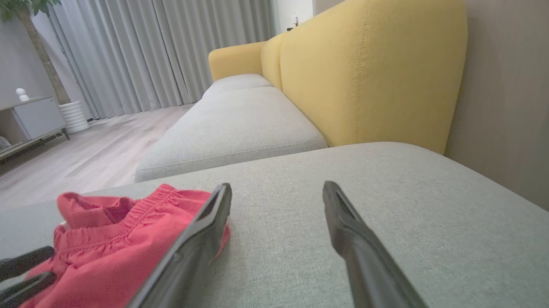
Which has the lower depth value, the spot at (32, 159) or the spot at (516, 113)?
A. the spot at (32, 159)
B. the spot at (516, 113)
B.
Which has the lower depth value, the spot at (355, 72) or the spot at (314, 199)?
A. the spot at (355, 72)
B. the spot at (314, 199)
B.
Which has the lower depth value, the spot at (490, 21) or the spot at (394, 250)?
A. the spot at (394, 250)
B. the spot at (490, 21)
A.
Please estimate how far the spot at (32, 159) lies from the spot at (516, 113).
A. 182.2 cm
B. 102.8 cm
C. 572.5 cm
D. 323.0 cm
D.
